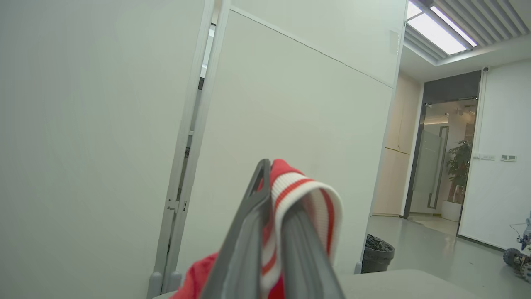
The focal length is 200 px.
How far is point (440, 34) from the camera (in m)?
3.03
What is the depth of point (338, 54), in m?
1.01
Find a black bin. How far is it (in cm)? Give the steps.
Pixel: (378, 254)
Opposite edges: (364, 253), (392, 258)
Size in pixels = √((392 - 364)² + (258 - 253)²) = 28 px
Physical size ≈ 16.9 cm
Distance from the camera = focal length · physical size / size in pixels = 200 · 16.9 / 28 = 120.7 cm
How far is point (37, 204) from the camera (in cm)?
56.9
